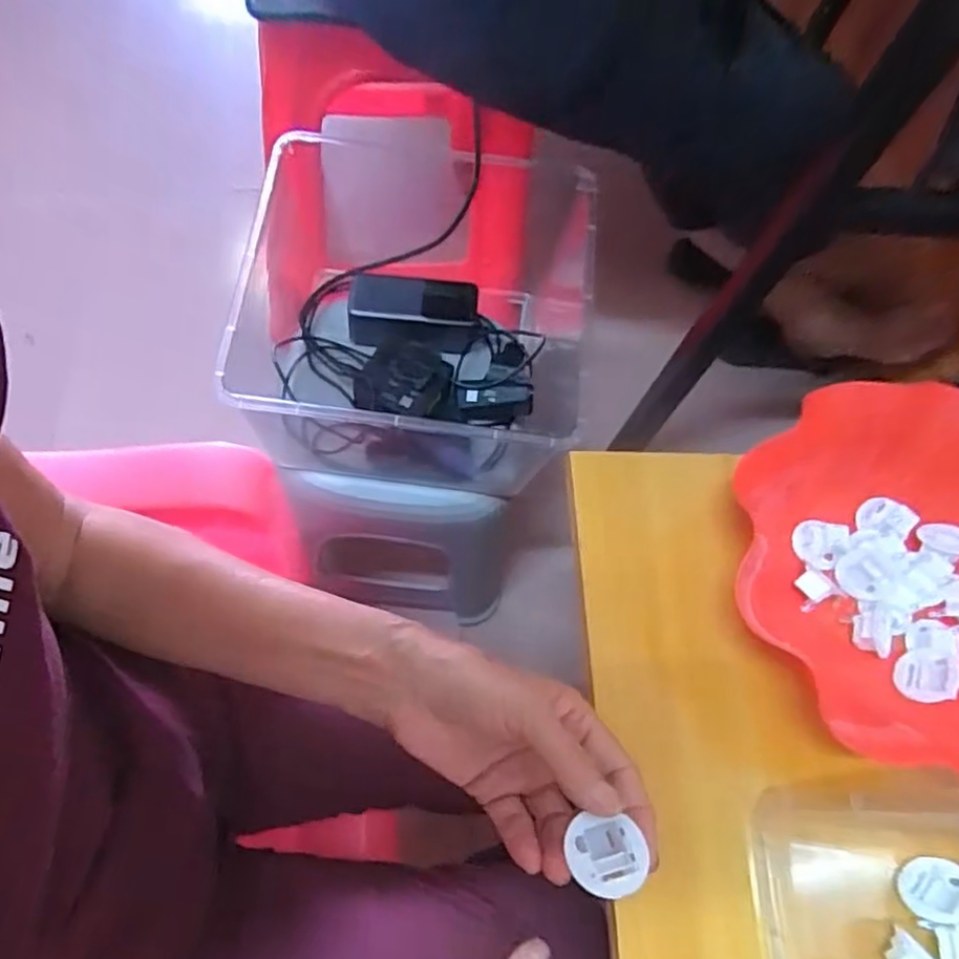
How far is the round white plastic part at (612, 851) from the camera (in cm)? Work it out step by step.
Endpoints: (609, 815), (609, 901)
Actual size ≈ 3.5 cm
Size in the image = 901 - 815 = 86 px
Focal length ≈ 670 px
Depth = focal length * actual size / size in the image = 670 * 3.5 / 86 = 27.3 cm
